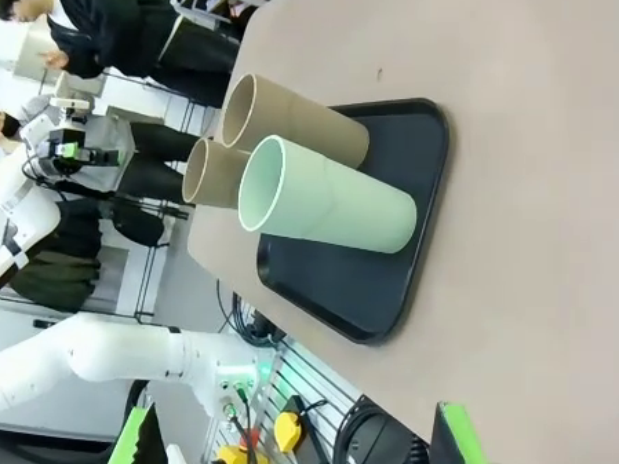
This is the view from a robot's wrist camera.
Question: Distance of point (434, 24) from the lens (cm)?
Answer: That's 53.1 centimetres.

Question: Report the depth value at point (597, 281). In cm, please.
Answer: It's 31.4 centimetres away.

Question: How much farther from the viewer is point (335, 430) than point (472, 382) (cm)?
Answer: That's about 35.7 centimetres.

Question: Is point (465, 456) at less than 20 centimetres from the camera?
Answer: yes

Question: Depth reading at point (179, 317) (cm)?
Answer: The depth is 387.1 centimetres.

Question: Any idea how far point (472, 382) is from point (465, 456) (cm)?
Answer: Close to 31.0 centimetres.

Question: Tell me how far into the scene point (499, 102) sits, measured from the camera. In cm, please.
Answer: Maybe 43.0 centimetres.

